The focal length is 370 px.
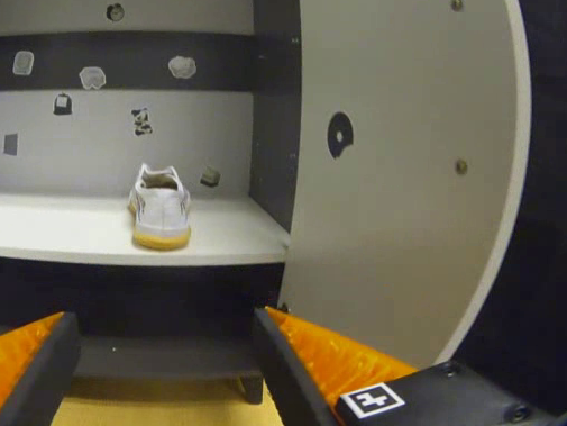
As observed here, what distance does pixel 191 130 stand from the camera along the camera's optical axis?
599 millimetres

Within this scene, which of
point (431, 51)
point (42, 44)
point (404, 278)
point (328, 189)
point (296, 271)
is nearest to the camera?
point (431, 51)

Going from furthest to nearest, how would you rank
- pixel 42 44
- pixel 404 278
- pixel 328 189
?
pixel 42 44
pixel 328 189
pixel 404 278

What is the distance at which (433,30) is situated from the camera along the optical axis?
17.7 centimetres

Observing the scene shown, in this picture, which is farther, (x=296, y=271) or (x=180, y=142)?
(x=180, y=142)

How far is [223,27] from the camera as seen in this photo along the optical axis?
555mm

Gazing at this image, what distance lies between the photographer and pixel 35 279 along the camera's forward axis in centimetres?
55.1

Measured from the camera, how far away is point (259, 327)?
0.471ft

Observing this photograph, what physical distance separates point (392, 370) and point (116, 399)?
1.771 ft

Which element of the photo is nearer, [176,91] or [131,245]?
[131,245]

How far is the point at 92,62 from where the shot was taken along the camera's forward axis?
50.0 centimetres

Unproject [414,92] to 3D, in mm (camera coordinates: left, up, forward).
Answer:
(-89, 79, 208)

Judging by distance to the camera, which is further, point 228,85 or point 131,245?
point 228,85

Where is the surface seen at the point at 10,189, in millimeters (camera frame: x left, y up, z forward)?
(490, 33, 515)

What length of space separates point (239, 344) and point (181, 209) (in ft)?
0.874

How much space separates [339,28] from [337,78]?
0.163 ft

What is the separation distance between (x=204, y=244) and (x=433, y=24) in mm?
329

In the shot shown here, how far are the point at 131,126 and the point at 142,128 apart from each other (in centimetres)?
1.9

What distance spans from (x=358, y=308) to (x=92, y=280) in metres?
0.527

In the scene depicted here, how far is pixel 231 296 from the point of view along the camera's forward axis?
63.5cm

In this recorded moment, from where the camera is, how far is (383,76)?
0.234 meters

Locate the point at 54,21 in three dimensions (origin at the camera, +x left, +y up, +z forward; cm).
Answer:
(38.2, 38.1, 44.8)

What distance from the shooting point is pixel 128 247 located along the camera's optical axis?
360mm
